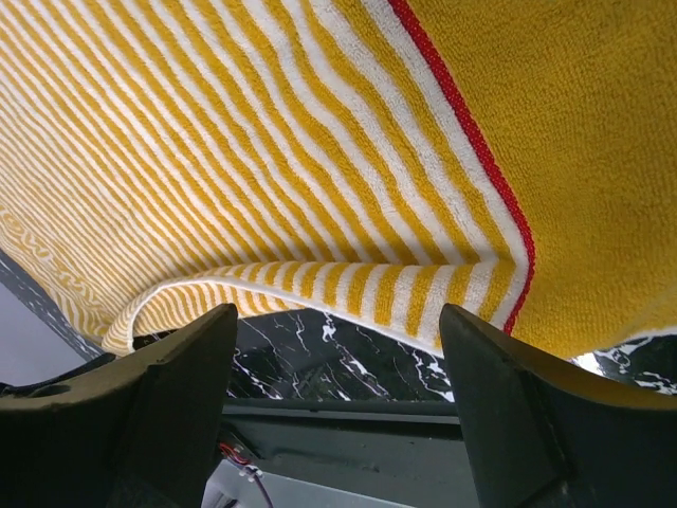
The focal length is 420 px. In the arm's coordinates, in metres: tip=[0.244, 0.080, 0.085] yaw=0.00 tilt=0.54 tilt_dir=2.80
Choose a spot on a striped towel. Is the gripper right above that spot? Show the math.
Striped towel: at (317, 286)
Going straight down, the gripper lands at: (411, 215)
Error right in the picture ≈ -0.040 m
Error up in the picture ≈ -0.045 m
Picture right, in the arm's axes = (cos(yaw), sin(yaw)) = (cos(0.00), sin(0.00)) = (1.000, 0.000)
Picture up, in the arm's axes = (-sin(yaw), cos(yaw)) = (0.000, 1.000)
Move = error right * picture right + error up * picture up = -0.040 * (1.000, 0.000) + (-0.045) * (0.000, 1.000) = (-0.040, -0.045) m
Goal = tip + move = (0.244, 0.080) + (-0.040, -0.045) = (0.204, 0.035) m
Length of the move = sqrt((-0.040)^2 + (-0.045)^2) = 0.060 m
Lined up (within 0.02 m)? 0.060 >= 0.02, so no
